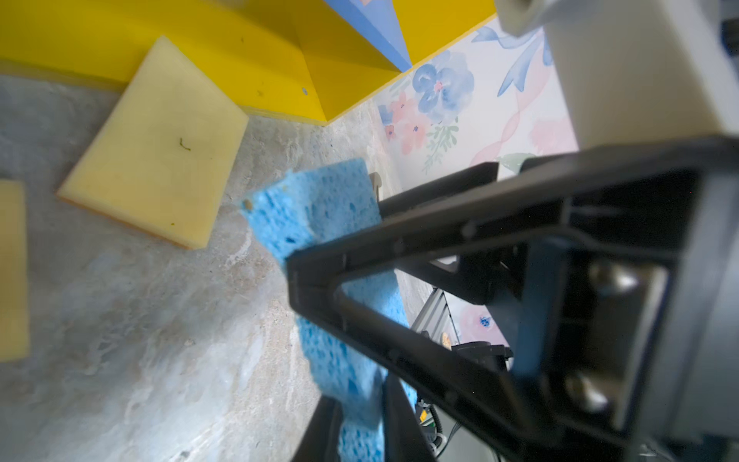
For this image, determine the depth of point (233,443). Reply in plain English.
From where the picture was taken, point (233,443) is about 177mm away.

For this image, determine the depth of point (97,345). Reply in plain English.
From where the picture was taken, point (97,345) is about 135mm away.

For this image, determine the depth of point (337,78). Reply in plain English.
From where the picture was taken, point (337,78) is about 347mm away.

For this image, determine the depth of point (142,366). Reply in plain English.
From where the picture was taken, point (142,366) is about 148mm away.

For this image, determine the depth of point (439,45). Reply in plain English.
From where the picture was taken, point (439,45) is about 292mm away.

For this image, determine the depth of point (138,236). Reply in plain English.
From where the picture was taken, point (138,236) is about 162mm away.

